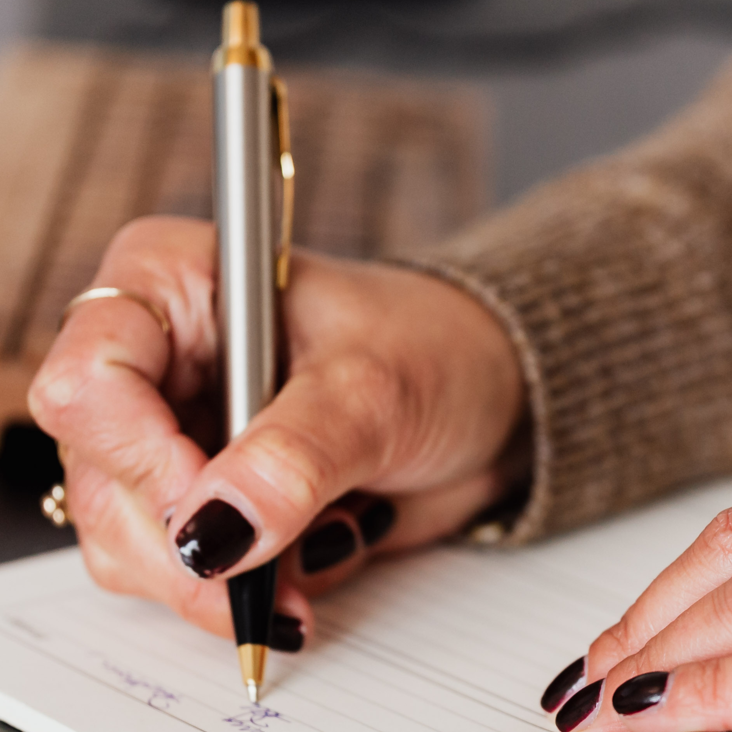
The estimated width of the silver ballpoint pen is 0.4 inches.
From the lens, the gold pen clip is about 13.2 inches away.
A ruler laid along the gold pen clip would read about 1.5 inches.
